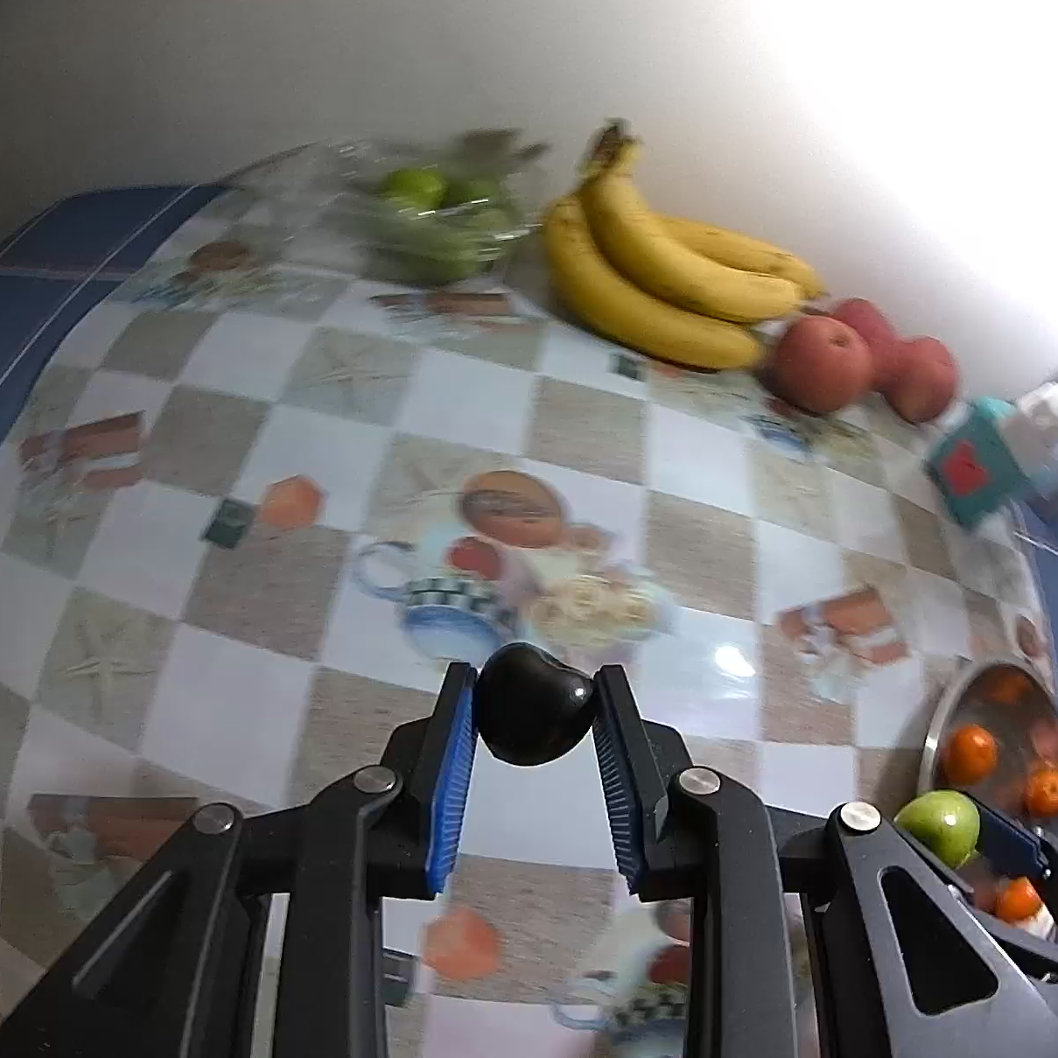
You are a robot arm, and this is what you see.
> Need depth of the small dark plum from the camera.
4.2 in.
> Is the small dark plum's width bigger than 1.9 in?
No.
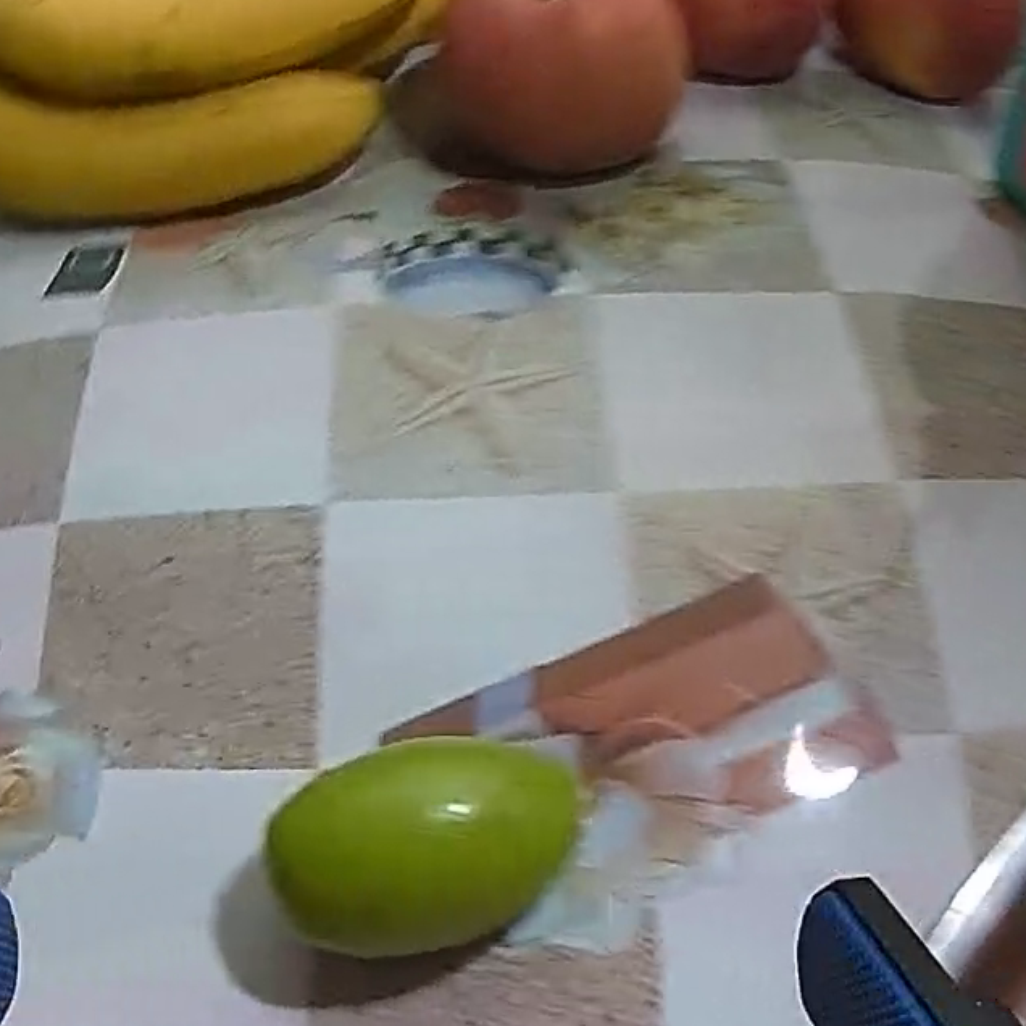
> Need depth of the green fruit from the camera.
6.2 in.
> Is the green fruit's width bigger than 0.7 in?
Yes.
